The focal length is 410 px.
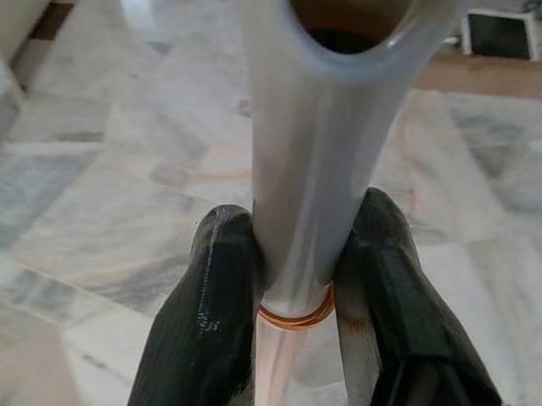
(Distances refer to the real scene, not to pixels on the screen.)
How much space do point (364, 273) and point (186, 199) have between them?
92.0 centimetres

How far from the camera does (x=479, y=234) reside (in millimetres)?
958

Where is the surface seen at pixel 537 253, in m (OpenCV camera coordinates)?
(0.620, 0.117, 0.940)

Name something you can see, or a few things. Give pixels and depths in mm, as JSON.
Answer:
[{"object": "white handle", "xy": [312, 178], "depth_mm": 65}]

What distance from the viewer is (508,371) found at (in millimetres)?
797

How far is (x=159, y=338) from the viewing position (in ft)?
0.200

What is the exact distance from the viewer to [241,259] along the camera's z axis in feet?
0.229

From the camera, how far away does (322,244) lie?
7.8 cm

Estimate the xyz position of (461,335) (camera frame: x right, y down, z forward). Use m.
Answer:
(0.030, 0.021, 0.064)

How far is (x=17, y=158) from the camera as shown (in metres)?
0.997

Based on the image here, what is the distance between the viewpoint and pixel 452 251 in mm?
928

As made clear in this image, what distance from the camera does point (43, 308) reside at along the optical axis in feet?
2.664

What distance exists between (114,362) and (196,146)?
0.556m

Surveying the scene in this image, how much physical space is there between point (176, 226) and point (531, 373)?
2.601 feet

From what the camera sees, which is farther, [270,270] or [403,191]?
[403,191]

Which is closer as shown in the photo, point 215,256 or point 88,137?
point 215,256

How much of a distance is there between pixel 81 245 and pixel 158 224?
0.170m

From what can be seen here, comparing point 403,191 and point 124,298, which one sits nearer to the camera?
point 124,298
